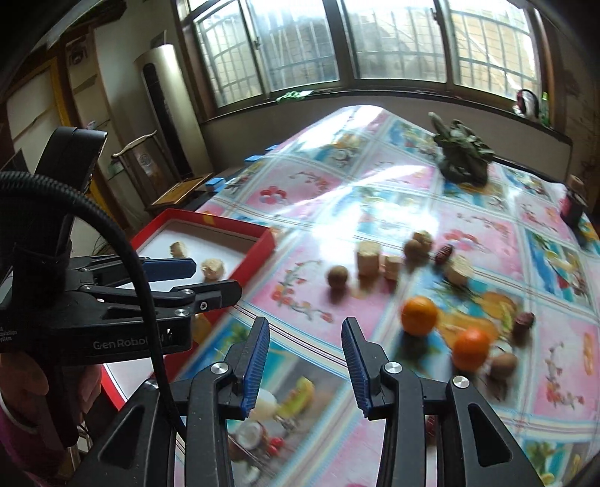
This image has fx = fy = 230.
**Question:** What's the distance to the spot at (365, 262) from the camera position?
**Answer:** 22.1 centimeters.

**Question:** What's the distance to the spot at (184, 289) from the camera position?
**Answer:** 12.4 centimeters.

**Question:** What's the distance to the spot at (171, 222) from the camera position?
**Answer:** 39.4 centimeters.

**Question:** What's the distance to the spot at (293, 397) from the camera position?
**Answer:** 16.0 centimeters.

